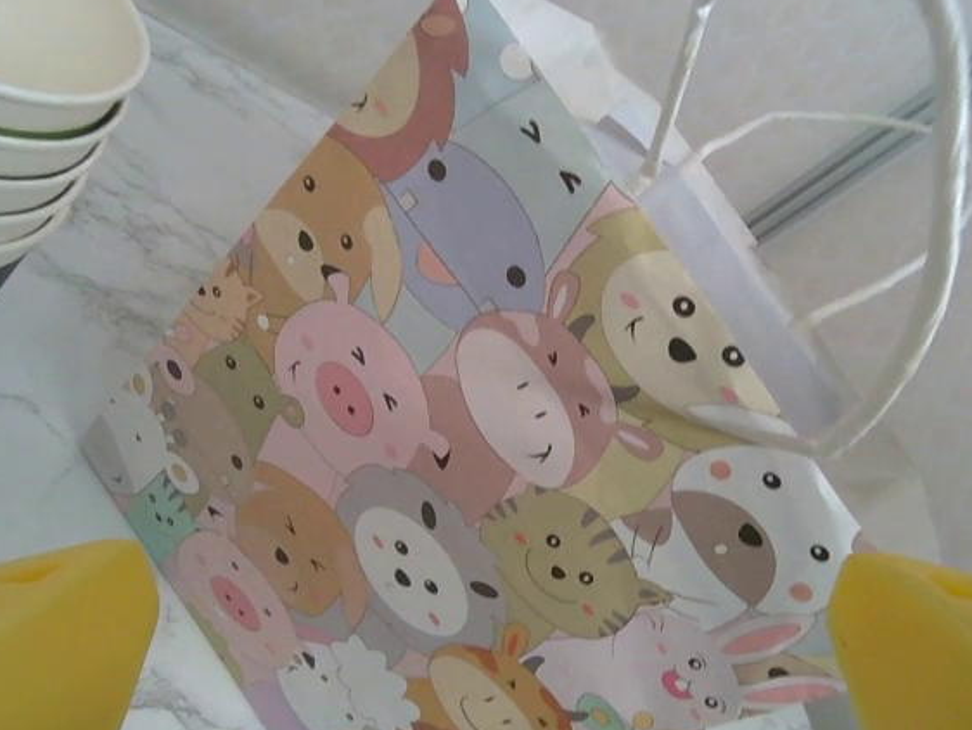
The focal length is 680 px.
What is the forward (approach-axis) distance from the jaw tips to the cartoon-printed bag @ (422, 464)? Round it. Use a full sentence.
Along the tool axis, the cartoon-printed bag @ (422, 464) sits beyond the tool tip by 10 cm.

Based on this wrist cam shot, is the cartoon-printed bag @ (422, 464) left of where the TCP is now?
Yes.

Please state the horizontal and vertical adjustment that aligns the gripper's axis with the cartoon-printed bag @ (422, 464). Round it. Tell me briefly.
Move 2 cm to the left and 6 cm down.

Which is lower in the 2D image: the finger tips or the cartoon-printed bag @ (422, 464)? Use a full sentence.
In the 2D image, the finger tips appear lower than the cartoon-printed bag @ (422, 464).

